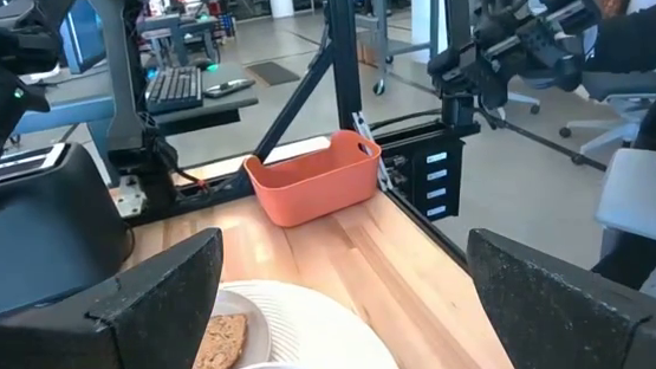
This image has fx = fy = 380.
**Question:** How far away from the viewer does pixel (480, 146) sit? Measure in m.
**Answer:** About 2.629 m from the camera.

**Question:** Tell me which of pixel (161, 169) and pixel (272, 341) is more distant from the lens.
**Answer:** It would be pixel (161, 169).

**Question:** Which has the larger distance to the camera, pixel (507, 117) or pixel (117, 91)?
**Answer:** It's pixel (507, 117).

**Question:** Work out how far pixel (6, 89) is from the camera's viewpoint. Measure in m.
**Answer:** Approximately 0.348 m.

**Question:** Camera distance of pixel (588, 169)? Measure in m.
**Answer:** That's 2.205 m.

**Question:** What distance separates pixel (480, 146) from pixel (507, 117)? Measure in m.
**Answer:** ~0.554 m

